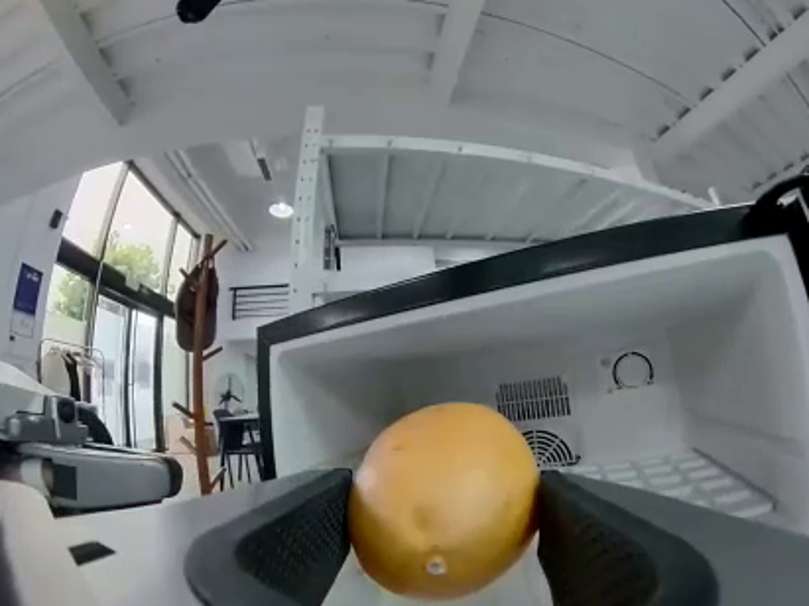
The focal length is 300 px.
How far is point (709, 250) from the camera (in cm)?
12.4
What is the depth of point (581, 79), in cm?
146.4
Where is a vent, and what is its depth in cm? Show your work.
Pixel: (518, 400)
Edges: (496, 403), (567, 396)
Apparent size = √((567 - 496)² + (403 - 396)²) = 71 px
Actual size ≈ 8.6 cm
Depth = focal length × actual size / apparent size = 300 × 8.6 / 71 = 36.3 cm
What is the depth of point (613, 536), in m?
0.053
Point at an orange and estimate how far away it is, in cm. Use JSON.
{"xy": [439, 514], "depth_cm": 7.4}
